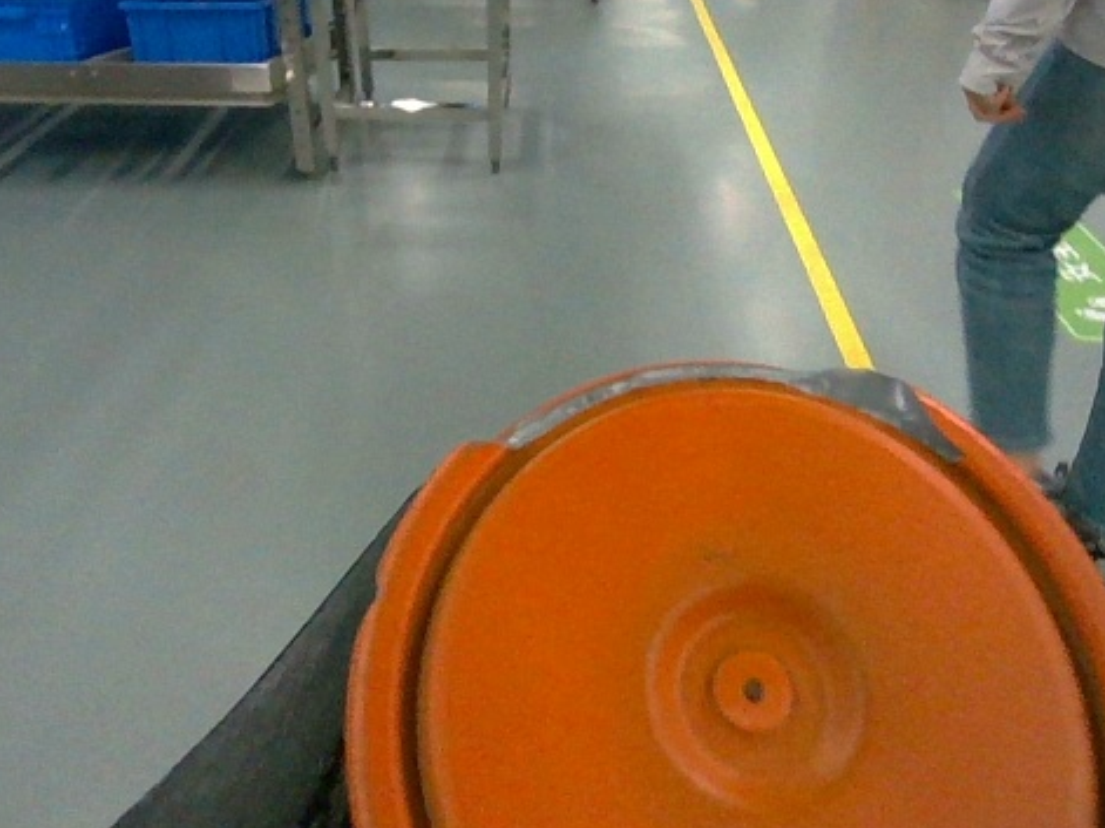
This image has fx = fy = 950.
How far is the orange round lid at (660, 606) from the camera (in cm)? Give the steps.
Physical span: about 5.0 cm
Edges: (378, 606), (1066, 606)
Span in pixels = 1066 - 378 = 688 px
Depth = focal length * physical span / span in pixels = 950 * 5.0 / 688 = 6.9 cm
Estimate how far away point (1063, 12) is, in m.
1.027
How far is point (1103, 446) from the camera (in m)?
1.339
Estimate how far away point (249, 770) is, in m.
0.068
